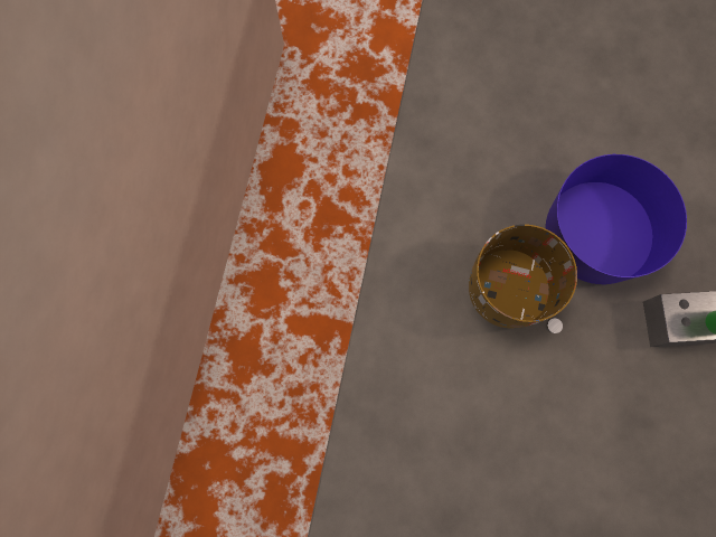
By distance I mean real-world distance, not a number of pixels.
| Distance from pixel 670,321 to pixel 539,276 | 6.0 in |
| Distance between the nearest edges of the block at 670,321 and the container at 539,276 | 4.4 in |
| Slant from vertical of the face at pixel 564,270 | 2° |
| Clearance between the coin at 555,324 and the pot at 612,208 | 2.3 in |
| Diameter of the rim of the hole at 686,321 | 0.4 in |
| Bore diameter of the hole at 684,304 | 0.5 in |
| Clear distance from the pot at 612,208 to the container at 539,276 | 0.3 in |
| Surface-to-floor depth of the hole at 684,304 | 0.4 in |
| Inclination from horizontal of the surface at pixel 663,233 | 84° |
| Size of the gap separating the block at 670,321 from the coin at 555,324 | 4.0 in |
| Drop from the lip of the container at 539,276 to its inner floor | 3.4 in |
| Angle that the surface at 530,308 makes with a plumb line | 90° |
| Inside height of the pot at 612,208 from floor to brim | 2.8 in |
